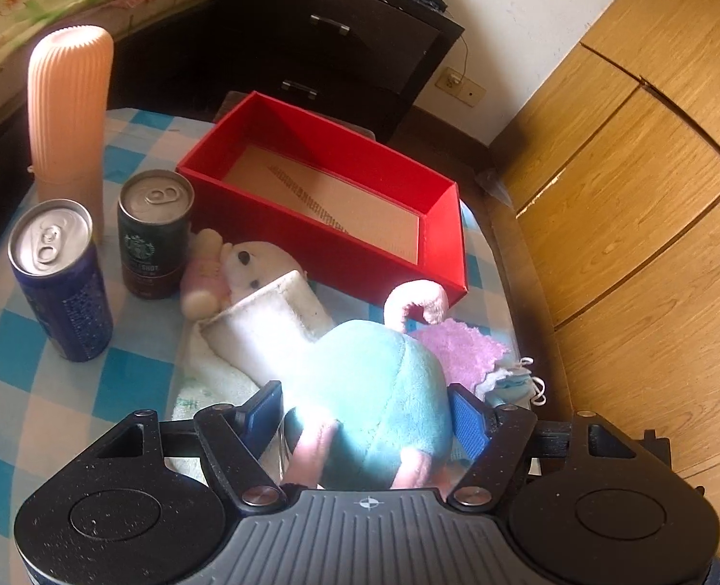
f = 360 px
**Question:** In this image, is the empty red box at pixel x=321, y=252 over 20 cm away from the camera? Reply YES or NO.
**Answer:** YES.

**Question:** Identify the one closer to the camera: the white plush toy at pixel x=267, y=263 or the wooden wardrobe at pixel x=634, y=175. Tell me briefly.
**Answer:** Looks like the white plush toy.

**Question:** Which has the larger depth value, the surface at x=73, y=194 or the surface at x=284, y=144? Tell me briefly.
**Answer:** The surface at x=284, y=144, by depth.

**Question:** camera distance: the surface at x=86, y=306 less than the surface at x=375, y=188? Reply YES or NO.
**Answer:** YES.

